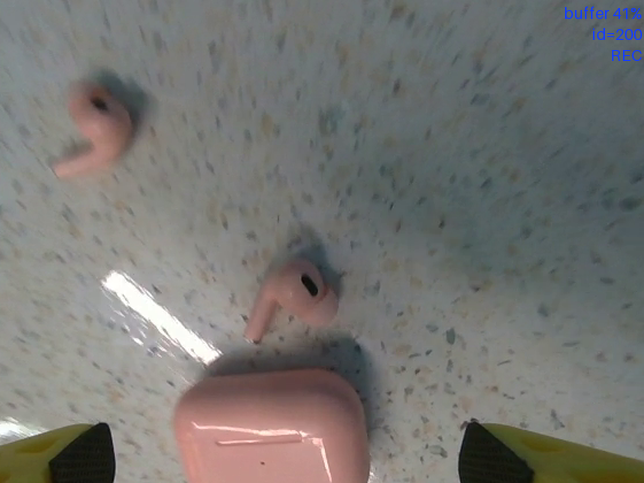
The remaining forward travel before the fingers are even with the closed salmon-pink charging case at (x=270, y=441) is 1.1 inches.
